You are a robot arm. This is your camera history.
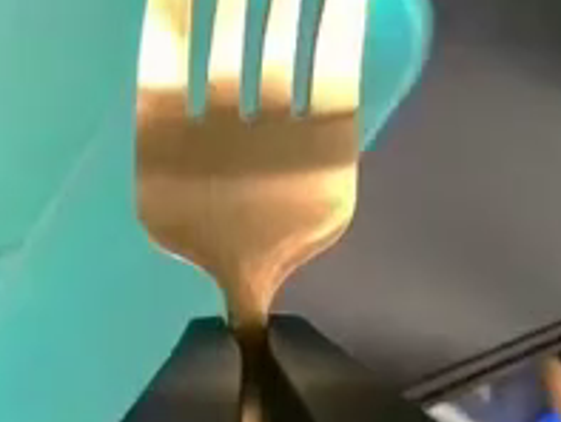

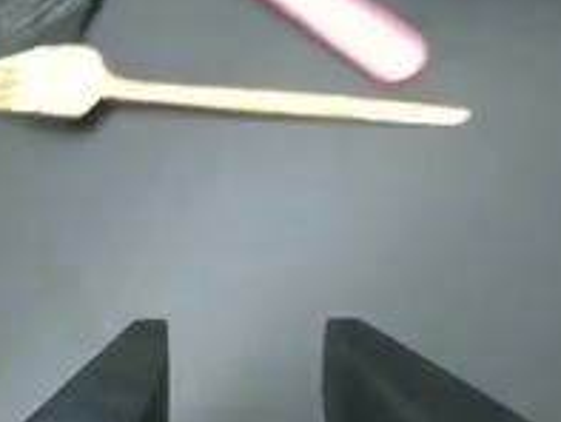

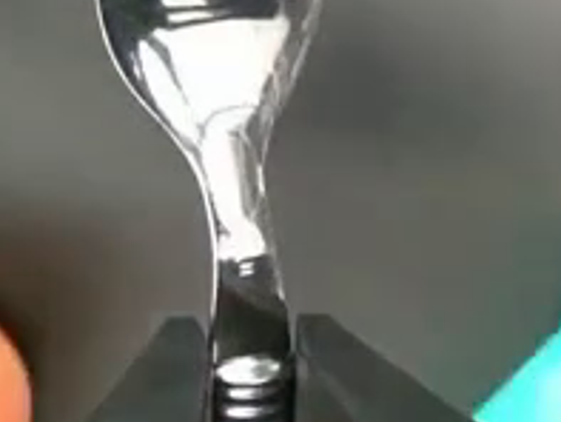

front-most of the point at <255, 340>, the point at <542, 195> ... the point at <255, 340>
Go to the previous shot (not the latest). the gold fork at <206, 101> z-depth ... 0.352 m
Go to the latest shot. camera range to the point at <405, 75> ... 0.255 m
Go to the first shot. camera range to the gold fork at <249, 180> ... 0.099 m
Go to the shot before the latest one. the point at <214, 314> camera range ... 0.336 m
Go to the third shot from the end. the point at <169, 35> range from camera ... 0.095 m
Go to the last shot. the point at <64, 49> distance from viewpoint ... 0.256 m
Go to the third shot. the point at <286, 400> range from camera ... 0.096 m
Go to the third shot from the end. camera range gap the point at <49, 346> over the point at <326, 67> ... 0.126 m
